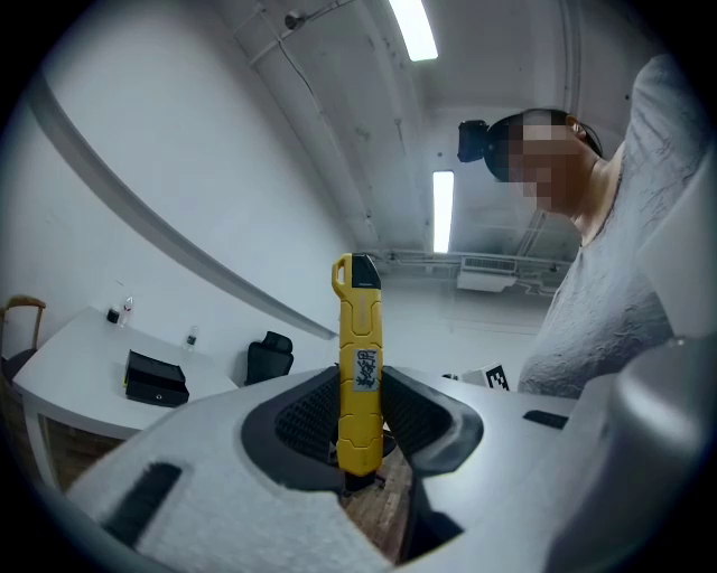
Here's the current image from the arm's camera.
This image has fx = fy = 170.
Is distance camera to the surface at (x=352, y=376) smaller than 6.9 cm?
no

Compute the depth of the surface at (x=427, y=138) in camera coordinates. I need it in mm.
1487 mm

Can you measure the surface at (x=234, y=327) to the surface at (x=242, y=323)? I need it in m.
0.087 m

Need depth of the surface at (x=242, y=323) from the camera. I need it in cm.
141.7 cm

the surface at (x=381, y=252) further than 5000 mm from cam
no

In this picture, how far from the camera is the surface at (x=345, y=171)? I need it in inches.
67.6 in

